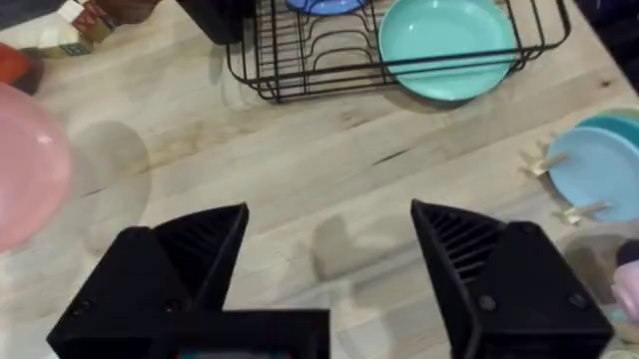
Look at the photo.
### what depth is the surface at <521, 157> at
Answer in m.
0.480 metres

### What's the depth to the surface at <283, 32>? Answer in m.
0.548 metres

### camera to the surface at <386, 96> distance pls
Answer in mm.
513 millimetres

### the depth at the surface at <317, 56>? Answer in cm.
53.5 centimetres

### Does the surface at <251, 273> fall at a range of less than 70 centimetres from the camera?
yes

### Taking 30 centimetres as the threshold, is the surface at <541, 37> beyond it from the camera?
yes

